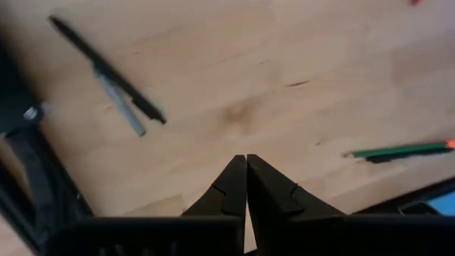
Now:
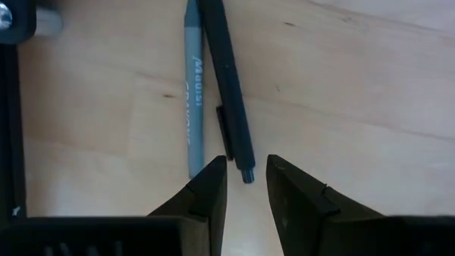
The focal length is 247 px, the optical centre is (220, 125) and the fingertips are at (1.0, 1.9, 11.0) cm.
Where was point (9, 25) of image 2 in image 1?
[35, 115]
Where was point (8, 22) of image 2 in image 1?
[35, 114]
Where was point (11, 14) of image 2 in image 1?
[34, 111]
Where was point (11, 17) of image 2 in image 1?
[35, 112]
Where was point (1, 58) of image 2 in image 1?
[35, 131]
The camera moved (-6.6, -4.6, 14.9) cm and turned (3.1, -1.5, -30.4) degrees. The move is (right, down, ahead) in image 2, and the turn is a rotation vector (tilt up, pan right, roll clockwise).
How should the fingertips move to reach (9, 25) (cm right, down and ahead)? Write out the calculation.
In image 1: (35, 115)
Lens distortion: small
Corrected for the turn = (35, 115) rotated by (-3.1, 1.5, 30.4) degrees = (73, 40)
Disparity in x = 73 − 9 = 64 px
Pixels from centre = 73 − 220 = -147 px
Depth = (focal length × move right − pixels from centre × move ahead) / disparity = (247 × (-6.6) − (-147) × 14.9) / 64 = (-1630.2 − (-2190.3)) / 64 = 560.1 / 64 = 8.8 cm
Right of the camera = (x − centre x) × depth / focal length = (9 − 220) × 8.8 / 247 = -7.5 cm
Down from the camera = (y − centre y) × depth / focal length = (25 − 125) × 8.8 / 247 = -3.6 cm
Offset = (right, down, depth) − fingertips = (-7.5, -3.6, 8.8) − (1.0, 1.9, 11.0) = (-8.5, -5.5, -2.2) cm
Between the fingers? no
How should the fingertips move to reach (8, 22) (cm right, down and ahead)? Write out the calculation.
In image 1: (35, 114)
Lens distortion: small
Corrected for the turn = (35, 114) rotated by (-3.1, 1.5, 30.4) degrees = (73, 39)
Disparity in x = 73 − 8 = 65 px
Pixels from centre = 73 − 220 = -147 px
Depth = (focal length × move right − pixels from centre × move ahead) / disparity = (247 × (-6.6) − (-147) × 14.9) / 65 = (-1630.2 − (-2190.3)) / 65 = 560.1 / 65 = 8.6 cm
Right of the camera = (x − centre x) × depth / focal length = (8 − 220) × 8.6 / 247 = -7.4 cm
Down from the camera = (y − centre y) × depth / focal length = (22 − 125) × 8.6 / 247 = -3.6 cm
Offset = (right, down, depth) − fingertips = (-7.4, -3.6, 8.6) − (1.0, 1.9, 11.0) = (-8.4, -5.5, -2.4) cm
Between the fingers? no
